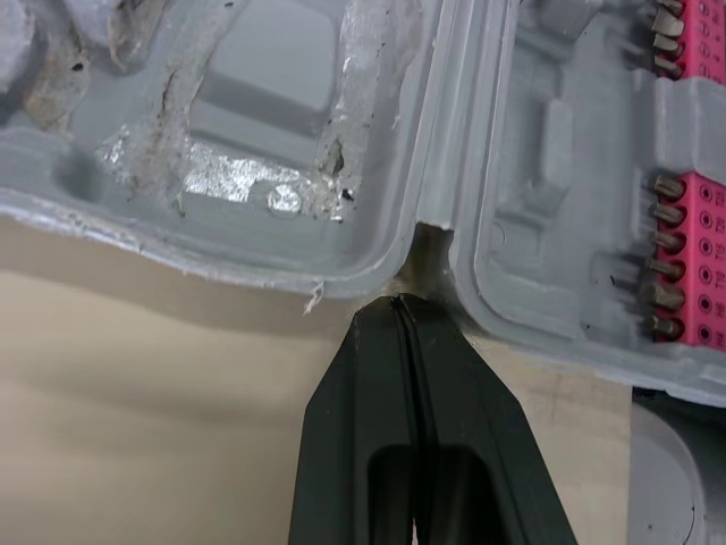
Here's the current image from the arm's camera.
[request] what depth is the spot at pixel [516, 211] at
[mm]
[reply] Roughly 116 millimetres from the viewpoint.
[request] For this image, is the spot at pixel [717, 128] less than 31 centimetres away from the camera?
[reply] Yes.
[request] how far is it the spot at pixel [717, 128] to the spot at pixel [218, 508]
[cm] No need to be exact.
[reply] My estimate is 16 centimetres.
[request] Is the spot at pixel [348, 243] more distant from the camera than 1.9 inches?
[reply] Yes.
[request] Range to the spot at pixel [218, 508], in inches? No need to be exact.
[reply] 4 inches.
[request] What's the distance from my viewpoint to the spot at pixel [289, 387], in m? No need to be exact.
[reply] 0.10 metres, roughly.
